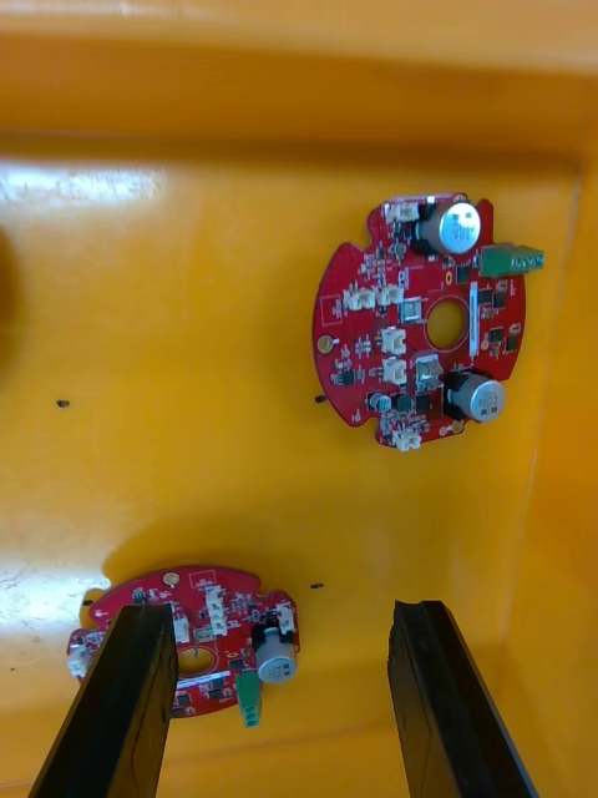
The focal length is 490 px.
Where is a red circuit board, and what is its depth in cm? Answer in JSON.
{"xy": [354, 367], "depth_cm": 17.5}
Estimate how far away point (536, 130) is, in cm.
14.9
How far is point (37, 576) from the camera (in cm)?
19.1
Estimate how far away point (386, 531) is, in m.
0.213
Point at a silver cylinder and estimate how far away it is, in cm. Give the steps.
Pixel: (479, 397)
Endpoints: (463, 383), (500, 412)
Span in the image = √((500 − 463)² + (412 − 383)²) = 47 px
Actual span ≈ 1.7 cm
Depth = focal length × actual span ÷ span in the image = 490 × 1.7 ÷ 47 = 17.7 cm
